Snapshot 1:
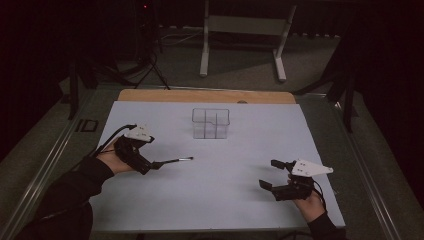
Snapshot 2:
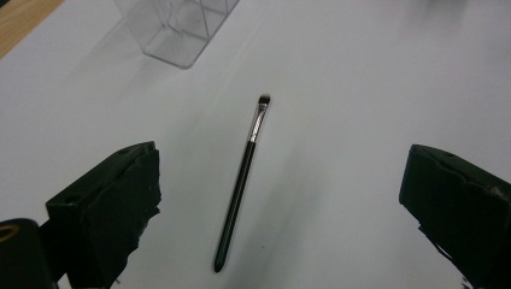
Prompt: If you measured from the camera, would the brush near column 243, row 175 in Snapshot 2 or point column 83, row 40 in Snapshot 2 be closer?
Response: brush near column 243, row 175 in Snapshot 2

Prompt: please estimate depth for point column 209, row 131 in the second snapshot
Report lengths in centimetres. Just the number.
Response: 23.3

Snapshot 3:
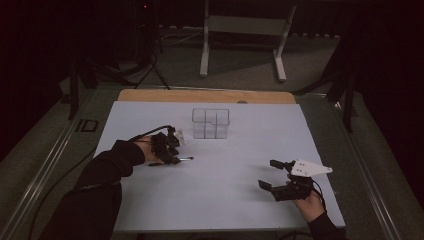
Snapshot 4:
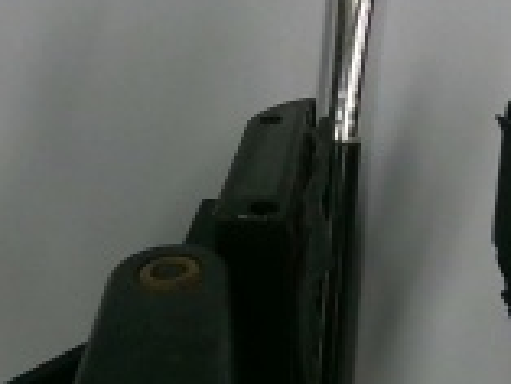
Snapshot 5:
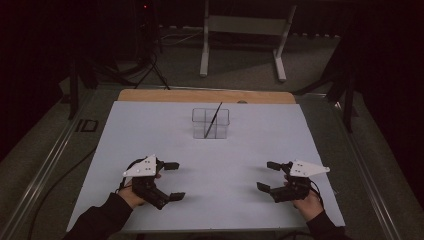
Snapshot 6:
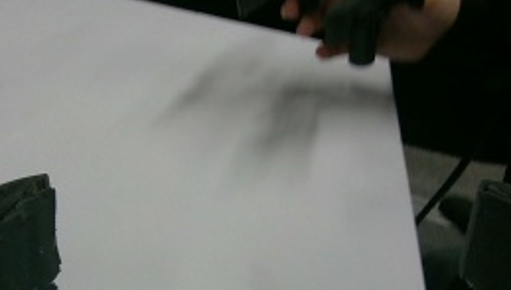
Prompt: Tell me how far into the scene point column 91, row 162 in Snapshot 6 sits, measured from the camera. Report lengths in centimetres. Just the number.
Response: 27.8

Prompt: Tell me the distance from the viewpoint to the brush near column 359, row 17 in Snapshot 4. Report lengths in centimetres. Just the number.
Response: 13.8

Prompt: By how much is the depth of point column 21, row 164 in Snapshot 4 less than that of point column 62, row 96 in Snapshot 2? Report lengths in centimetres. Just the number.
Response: 10.0

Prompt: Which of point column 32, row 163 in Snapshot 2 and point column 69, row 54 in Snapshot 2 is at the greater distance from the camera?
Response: point column 69, row 54 in Snapshot 2

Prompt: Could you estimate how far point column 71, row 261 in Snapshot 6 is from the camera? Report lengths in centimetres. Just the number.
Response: 20.8

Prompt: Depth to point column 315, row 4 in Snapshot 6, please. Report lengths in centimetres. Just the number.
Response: 36.5

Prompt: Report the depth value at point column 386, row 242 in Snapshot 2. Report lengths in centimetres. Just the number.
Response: 19.3

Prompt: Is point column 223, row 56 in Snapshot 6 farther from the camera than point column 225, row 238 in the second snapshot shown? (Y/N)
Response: Y

